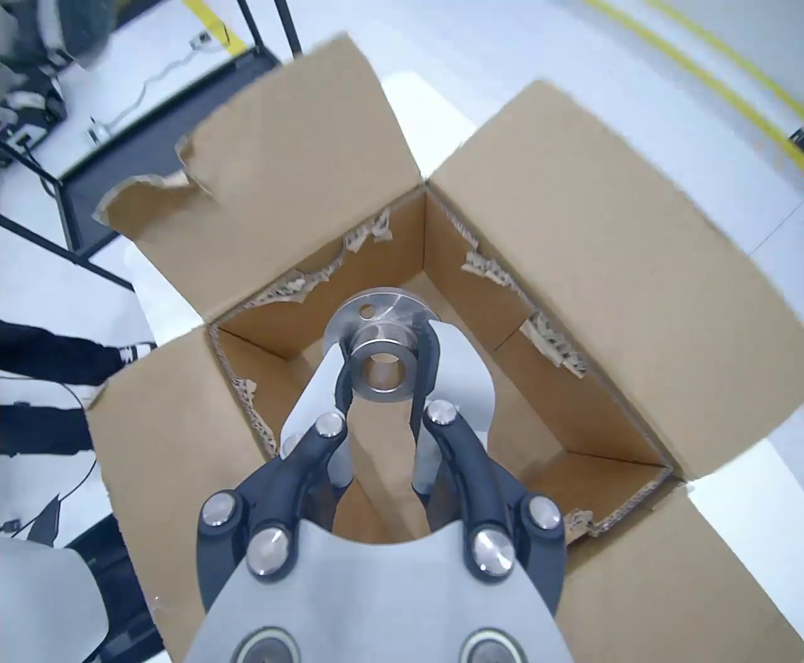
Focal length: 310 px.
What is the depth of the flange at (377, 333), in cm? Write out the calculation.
Actual span ≈ 4.7 cm
Endpoints: (357, 394), (393, 288)
Apparent span = √((393 - 357)² + (394 - 288)²) = 112 px
Distance = focal length × actual span / apparent span = 310 × 4.7 / 112 = 13.0 cm
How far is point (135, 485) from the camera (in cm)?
21.4
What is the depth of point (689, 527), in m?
0.18
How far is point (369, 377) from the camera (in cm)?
12.9
